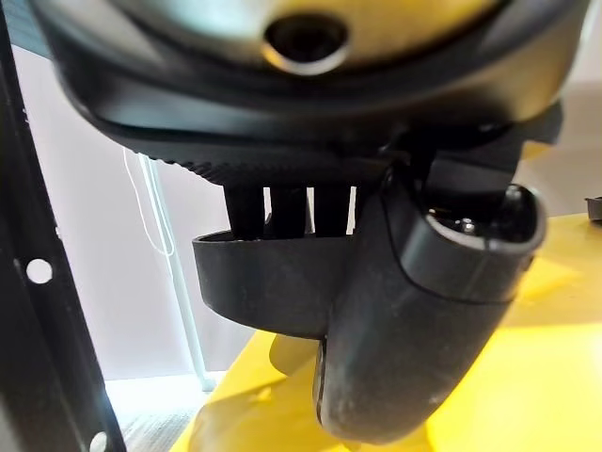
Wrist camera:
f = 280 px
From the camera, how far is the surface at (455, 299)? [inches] ~2.4 inches
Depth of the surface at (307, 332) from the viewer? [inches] ~3.5 inches
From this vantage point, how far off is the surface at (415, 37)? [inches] ~1.6 inches
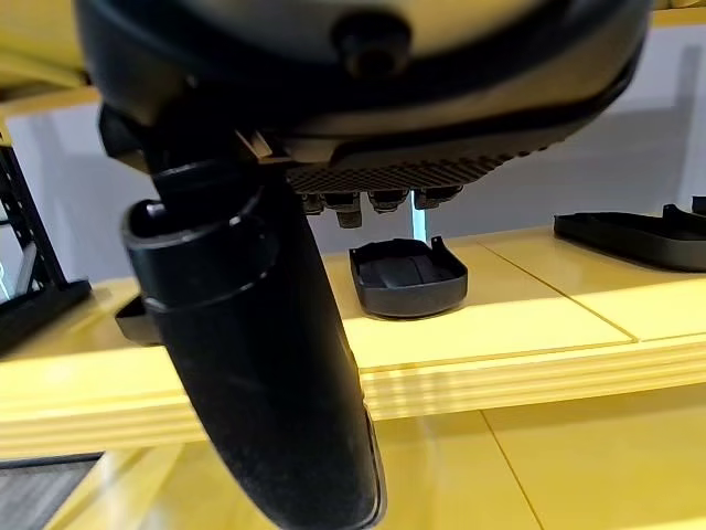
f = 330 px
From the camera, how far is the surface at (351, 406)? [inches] ~3.1 inches
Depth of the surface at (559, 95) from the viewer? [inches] ~2.0 inches
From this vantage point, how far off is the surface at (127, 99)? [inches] ~2.1 inches
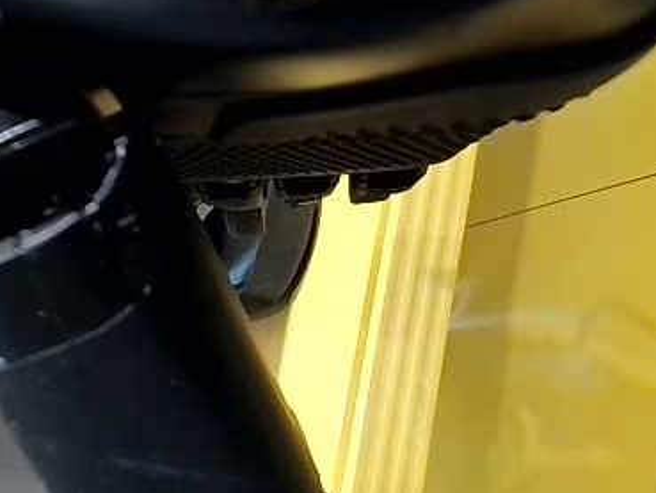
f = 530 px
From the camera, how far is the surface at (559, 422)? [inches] ~23.2 inches
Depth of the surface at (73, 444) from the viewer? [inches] ~2.3 inches
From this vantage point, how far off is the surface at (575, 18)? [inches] ~2.3 inches
